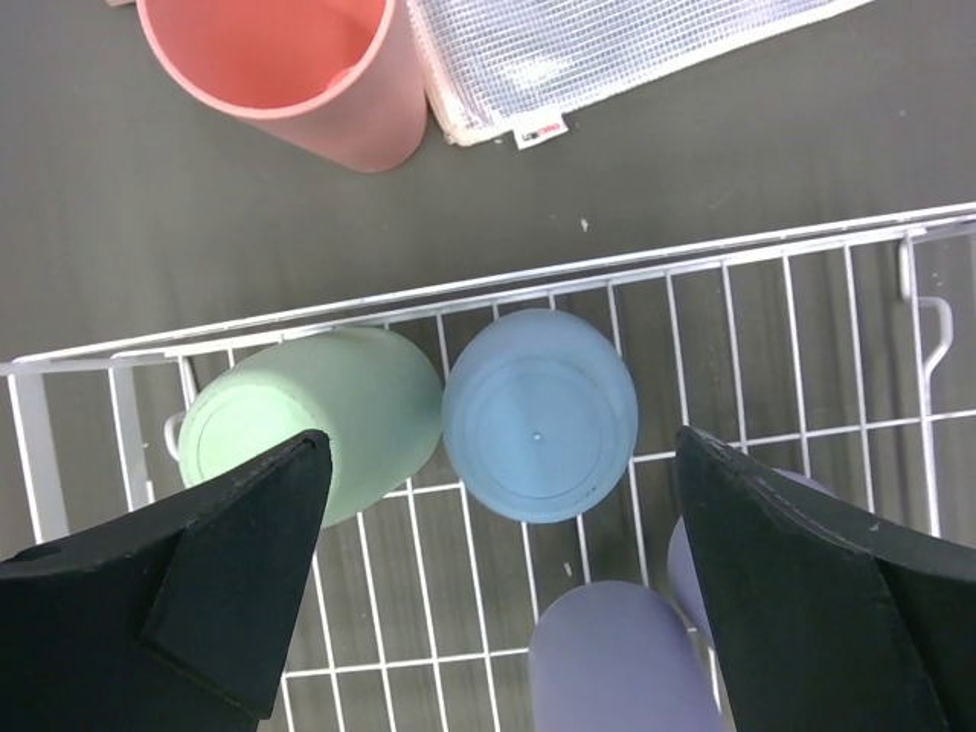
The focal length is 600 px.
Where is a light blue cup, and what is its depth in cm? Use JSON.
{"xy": [539, 415], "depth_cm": 17.1}
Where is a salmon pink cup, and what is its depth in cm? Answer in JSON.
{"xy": [290, 69], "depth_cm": 27.2}
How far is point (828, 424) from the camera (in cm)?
31.0
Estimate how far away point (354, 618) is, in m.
0.337
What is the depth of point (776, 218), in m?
0.305
